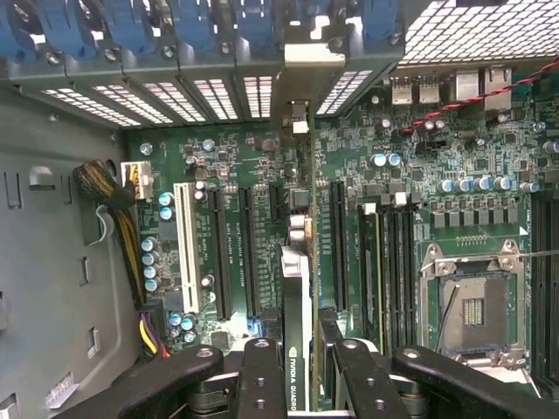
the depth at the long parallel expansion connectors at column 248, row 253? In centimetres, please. ~23.6 cm.
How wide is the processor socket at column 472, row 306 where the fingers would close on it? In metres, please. ~0.079 m.
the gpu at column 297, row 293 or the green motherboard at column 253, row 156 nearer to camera The gpu.
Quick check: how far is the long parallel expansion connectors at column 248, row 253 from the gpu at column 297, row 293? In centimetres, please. ~10.3 cm.
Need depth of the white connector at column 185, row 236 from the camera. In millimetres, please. ~224 mm.
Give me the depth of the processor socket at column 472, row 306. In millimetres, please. ~245 mm.
